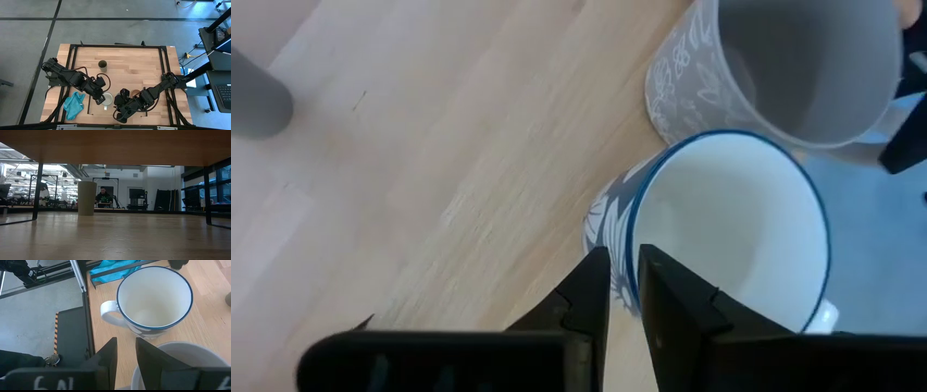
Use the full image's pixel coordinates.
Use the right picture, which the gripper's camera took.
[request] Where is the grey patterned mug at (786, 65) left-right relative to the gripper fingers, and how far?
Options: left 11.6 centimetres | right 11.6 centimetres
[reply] right 11.6 centimetres
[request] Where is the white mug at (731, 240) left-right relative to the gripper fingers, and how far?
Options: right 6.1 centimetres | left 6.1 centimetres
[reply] right 6.1 centimetres
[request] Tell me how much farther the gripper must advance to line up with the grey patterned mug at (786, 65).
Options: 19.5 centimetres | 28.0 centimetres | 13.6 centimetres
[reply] 13.6 centimetres
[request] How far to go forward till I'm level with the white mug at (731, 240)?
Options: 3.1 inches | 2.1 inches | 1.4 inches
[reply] 2.1 inches
